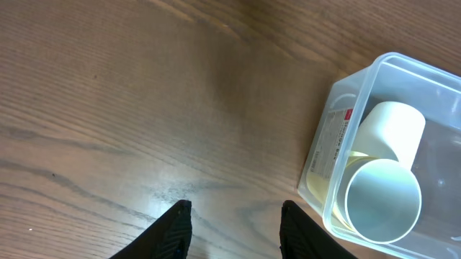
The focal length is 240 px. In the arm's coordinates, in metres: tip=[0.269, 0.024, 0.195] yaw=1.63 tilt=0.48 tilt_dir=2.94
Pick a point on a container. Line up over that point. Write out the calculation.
Container: at (399, 79)
Spot straight below the gripper: (209, 158)
Offset right in the picture ≈ 0.193 m
Offset up in the picture ≈ 0.091 m
Picture right, in the arm's axes = (cos(yaw), sin(yaw)) = (cos(1.63), sin(1.63)) = (-0.059, 0.998)
Picture up, in the arm's axes = (-sin(yaw), cos(yaw)) = (-0.998, -0.059)
Move = offset right · picture right + offset up · picture up = 0.193 · (-0.059, 0.998) + 0.091 · (-0.998, -0.059) = (-0.102, 0.187) m
Goal = tip + move = (0.269, 0.024) + (-0.102, 0.187) = (0.167, 0.211) m
Distance to move = √((-0.102)² + 0.187²) = 0.213 m
Lined up before the move (within 0.02 m)? 0.213 ≥ 0.02, so no
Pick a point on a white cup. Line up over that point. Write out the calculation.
White cup: at (378, 198)
Spot straight below the gripper: (209, 158)
Offset right in the picture ≈ 0.159 m
Offset up in the picture ≈ -0.028 m
Picture right, in the arm's axes = (cos(yaw), sin(yaw)) = (cos(1.63), sin(1.63)) = (-0.059, 0.998)
Picture up, in the arm's axes = (-sin(yaw), cos(yaw)) = (-0.998, -0.059)
Move = offset right · picture right + offset up · picture up = 0.159 · (-0.059, 0.998) + (-0.028) · (-0.998, -0.059) = (0.019, 0.160) m
Goal = tip + move = (0.269, 0.024) + (0.019, 0.160) = (0.288, 0.184) m
Distance to move = √(0.019² + 0.160²) = 0.161 m
Lined up before the move (within 0.02 m)? 0.161 ≥ 0.02, so no
